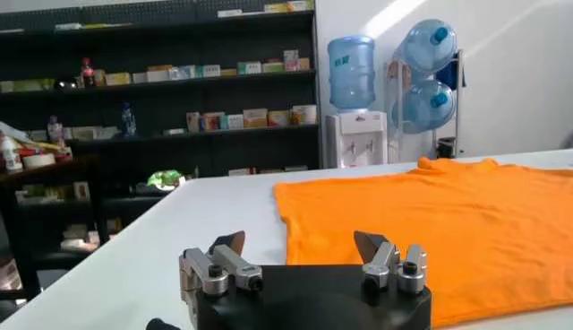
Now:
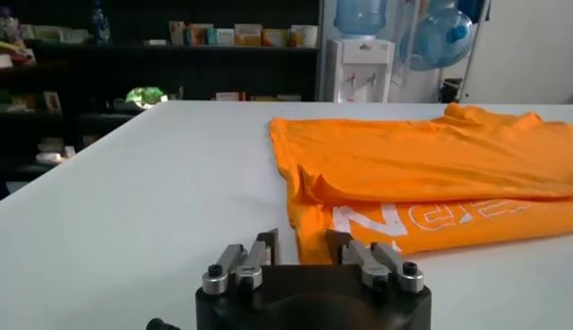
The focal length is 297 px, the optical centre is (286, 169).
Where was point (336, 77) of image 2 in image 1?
[337, 147]
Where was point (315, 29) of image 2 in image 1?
[314, 107]
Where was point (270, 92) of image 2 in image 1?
[279, 166]
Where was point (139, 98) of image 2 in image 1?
[159, 181]
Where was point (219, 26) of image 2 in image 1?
[230, 113]
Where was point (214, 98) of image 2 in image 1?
[227, 174]
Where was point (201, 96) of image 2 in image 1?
[215, 173]
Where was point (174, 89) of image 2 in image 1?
[190, 170]
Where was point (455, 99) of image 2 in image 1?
[451, 155]
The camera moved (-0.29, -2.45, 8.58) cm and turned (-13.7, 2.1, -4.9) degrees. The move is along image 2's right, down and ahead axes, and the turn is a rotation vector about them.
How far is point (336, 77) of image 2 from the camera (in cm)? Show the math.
In image 1: (337, 147)
Lens distortion: small
Without the rotation = (337, 147) rotated by (13.7, -2.1, 4.9) degrees = (333, 78)
Disparity in x = 333 - 336 = -3 px, too small to triangulate
Depth by eye ~ 149.2 cm
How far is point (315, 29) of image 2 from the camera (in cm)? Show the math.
In image 1: (314, 107)
Lens distortion: small
Without the rotation = (314, 107) rotated by (13.7, -2.1, 4.9) degrees = (314, 30)
Disparity in x = 314 - 315 = -1 px, too small to triangulate
Depth by eye ~ 150.5 cm
